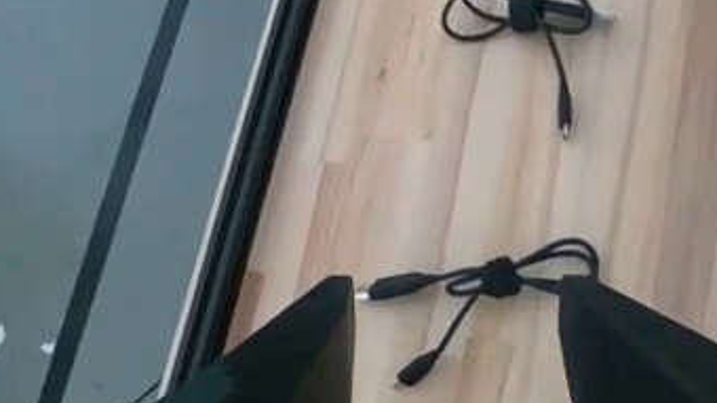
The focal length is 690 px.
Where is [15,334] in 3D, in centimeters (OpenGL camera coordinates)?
(-80.2, -31.1, -164.9)

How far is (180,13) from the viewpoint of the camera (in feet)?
5.783

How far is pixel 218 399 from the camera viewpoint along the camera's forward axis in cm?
6.7

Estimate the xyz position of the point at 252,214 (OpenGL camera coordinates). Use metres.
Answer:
(-0.069, -0.008, -0.455)

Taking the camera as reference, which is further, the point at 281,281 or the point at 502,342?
the point at 281,281

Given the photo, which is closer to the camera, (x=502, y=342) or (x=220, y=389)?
(x=220, y=389)

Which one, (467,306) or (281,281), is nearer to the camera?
(467,306)

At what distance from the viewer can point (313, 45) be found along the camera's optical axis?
1.580 feet

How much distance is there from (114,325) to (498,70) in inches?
52.30

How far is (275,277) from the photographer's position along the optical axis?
1.436 ft

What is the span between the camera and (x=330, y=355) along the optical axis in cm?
8.4

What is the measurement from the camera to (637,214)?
1.159 ft

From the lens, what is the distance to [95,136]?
5.734ft

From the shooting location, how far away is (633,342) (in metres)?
0.079

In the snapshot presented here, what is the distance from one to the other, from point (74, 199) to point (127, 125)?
0.220m

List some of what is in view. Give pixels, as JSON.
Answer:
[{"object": "bundled black cable", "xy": [483, 281]}]

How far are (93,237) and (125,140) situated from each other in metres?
0.246

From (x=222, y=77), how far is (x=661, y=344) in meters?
1.626
